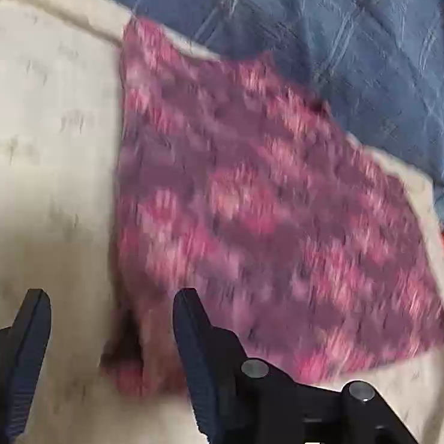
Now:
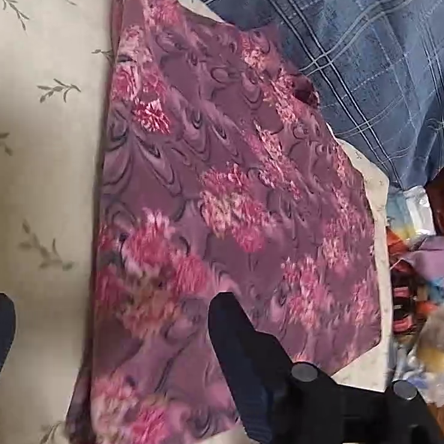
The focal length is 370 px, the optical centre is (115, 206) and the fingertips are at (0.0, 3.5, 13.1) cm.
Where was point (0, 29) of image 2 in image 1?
[31, 83]
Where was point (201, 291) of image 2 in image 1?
[211, 256]
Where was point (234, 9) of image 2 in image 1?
[229, 45]
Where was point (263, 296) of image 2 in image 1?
[280, 270]
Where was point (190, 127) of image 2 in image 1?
[191, 137]
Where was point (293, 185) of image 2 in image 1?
[311, 183]
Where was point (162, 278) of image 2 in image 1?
[173, 241]
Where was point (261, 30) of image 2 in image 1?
[256, 57]
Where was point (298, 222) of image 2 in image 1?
[318, 212]
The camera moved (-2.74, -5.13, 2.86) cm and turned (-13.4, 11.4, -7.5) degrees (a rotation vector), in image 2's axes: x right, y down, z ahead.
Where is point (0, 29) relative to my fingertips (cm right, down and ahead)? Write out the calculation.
Match in image 1: (31, 83)
Lens distortion: too large to triangulate
Depth ≈ 15.6 cm
Right of the camera ≈ -5.5 cm
Down from the camera ≈ -8.5 cm
Offset = (right, down, depth) - fingertips = (-5.5, -8.5, 15.6) - (0.0, 3.5, 13.1) = (-5.5, -12.0, 2.5) cm
Between the fingers? no
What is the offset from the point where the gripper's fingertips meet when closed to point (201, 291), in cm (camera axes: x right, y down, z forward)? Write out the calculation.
Match in image 1: (211, 256)
Lens distortion: small
Corrected for the turn = (211, 256) rotated by (13.4, -11.4, 7.5) degrees = (133, 176)
Parallax in y = 176 - 291 = -115 px
Pixels from centre = 176 - 206 = -30 px
Depth = (focal length · move down - pixels from centre · move ahead) / parallax = (370 · (-5.13) - (-30) · 2.86) / (-115) = (-1898.1 - (-85.8)) / (-115) = -1812.3 / (-115) = 15.8 cm
Right of the camera ≈ 3.8 cm
Down from the camera ≈ 3.8 cm
Offset = (right, down, depth) - fingertips = (3.8, 3.8, 15.8) - (0.0, 3.5, 13.1) = (3.8, 0.3, 2.7) cm
Between the fingers? no
